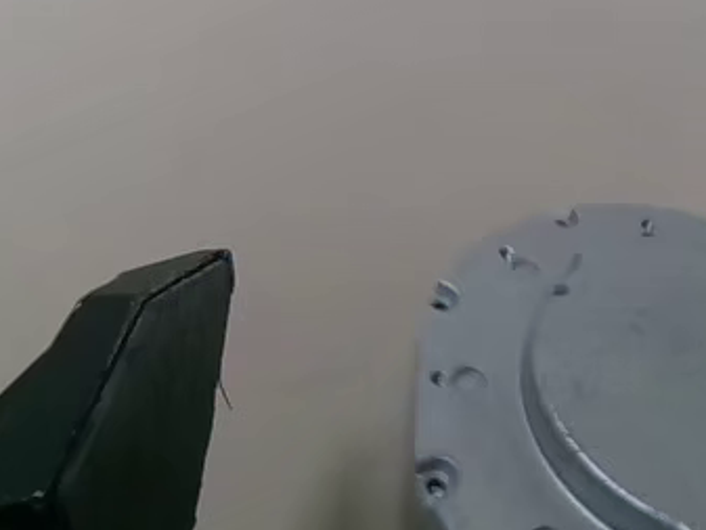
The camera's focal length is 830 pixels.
Report the depth value at point 153,329. Reply in plain English.
Answer:
Roughly 7.9 centimetres.
How far away does point 585,390 sit from the point where this was shot? Reply in plain English.
Answer:
Approximately 12.4 centimetres.
So how far away from us is point 179,271 in this picture? Reply in plain English.
Answer:
That's 9.0 centimetres.
Tell me how far into the scene point 640,231 sits, measured from the camera. Reply in plain English.
Answer:
The depth is 15.0 centimetres.
What is the depth value of point 501,373? Reply in plain English.
Answer:
About 13.2 centimetres from the camera.
Estimate depth: point 51,443. Reply in plain English.
Answer:
The camera is 6.5 centimetres from point 51,443.
